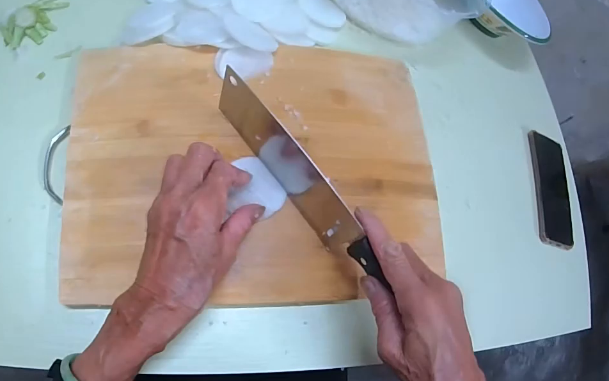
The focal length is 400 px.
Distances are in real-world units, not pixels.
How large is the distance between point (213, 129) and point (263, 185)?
77 mm

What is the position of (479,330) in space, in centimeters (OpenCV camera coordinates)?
(20.5, 14.3, 39.4)

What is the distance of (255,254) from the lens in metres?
0.35

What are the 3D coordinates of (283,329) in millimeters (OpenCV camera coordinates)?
(-17, 128, 349)

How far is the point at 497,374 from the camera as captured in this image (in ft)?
4.16

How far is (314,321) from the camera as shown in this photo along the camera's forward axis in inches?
14.16

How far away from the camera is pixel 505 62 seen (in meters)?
0.59

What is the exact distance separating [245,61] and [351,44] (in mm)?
155

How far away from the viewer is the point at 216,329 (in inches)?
13.03

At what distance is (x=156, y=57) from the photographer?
1.256 feet

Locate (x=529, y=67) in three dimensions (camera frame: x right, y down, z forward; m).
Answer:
(0.422, -0.236, 0.616)

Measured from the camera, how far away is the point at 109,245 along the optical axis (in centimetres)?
31.3

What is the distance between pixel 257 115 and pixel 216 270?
0.17 meters

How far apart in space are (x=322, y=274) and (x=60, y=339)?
0.825 feet

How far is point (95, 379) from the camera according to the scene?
0.785 feet

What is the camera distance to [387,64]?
46.2 centimetres

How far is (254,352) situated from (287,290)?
2.54 inches
